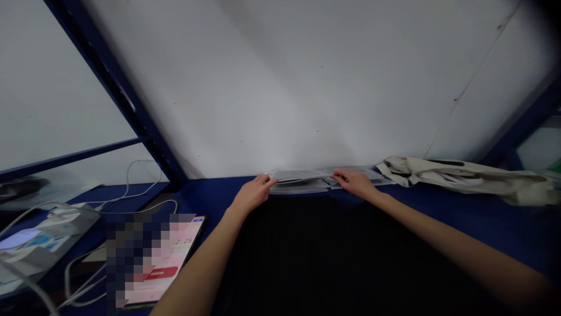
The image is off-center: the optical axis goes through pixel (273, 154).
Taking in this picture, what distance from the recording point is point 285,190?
40.6 centimetres

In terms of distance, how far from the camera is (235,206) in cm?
28.6

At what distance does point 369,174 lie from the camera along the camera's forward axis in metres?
0.448

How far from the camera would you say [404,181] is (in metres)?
0.387

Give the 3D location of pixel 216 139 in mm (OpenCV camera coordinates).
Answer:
(-186, -64, 440)

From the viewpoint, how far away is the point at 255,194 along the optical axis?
0.294m

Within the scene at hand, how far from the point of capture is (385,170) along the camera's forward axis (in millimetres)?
469

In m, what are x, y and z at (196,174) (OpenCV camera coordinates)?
(-0.295, 0.098, 0.516)

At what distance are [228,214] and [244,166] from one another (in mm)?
254

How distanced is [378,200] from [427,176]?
0.739ft

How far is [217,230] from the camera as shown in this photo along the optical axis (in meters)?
0.242

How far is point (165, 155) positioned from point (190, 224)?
0.307m

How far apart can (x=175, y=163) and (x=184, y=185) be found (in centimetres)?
11.8

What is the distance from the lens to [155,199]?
44.0cm

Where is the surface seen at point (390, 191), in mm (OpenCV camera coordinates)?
(353, 147, 407)

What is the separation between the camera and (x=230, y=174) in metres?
0.525

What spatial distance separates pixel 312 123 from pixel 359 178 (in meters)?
0.239

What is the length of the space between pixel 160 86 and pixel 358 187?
0.594 meters
